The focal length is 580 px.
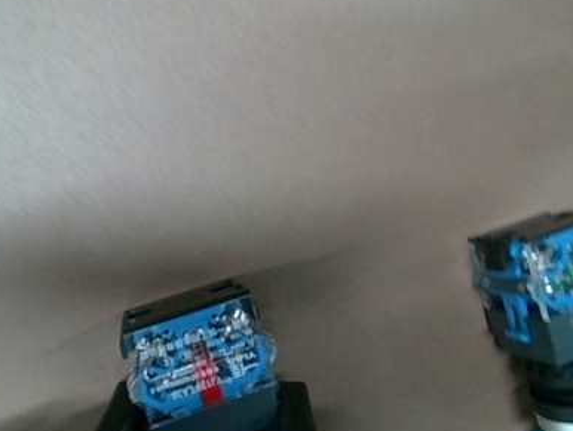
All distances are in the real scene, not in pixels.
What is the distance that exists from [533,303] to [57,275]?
0.454 feet

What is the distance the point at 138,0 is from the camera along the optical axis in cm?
15.7

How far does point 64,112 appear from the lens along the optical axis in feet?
0.50

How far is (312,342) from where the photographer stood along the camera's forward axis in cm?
17.9

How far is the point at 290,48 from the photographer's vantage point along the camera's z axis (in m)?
0.17

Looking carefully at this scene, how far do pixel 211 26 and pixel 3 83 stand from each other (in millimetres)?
59

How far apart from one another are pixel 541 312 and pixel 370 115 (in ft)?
0.26

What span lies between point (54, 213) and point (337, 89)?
9.1 centimetres

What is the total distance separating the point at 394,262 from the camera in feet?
0.61

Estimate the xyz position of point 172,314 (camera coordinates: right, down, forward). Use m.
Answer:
(-0.029, 0.025, 0.144)

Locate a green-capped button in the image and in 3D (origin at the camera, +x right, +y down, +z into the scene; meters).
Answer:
(563,339), at (0.081, 0.036, 0.175)

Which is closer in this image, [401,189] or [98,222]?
[98,222]

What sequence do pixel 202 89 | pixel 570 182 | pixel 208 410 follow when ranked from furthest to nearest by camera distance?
pixel 570 182, pixel 202 89, pixel 208 410

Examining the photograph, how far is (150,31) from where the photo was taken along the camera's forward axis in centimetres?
15.8

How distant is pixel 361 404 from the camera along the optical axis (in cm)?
18.5

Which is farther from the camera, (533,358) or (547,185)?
(547,185)

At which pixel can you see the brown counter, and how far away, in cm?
[33, 89], 14.9 cm

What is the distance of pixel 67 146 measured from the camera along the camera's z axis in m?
0.15

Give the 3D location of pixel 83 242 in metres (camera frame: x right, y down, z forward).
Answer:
(-0.056, 0.008, 0.155)
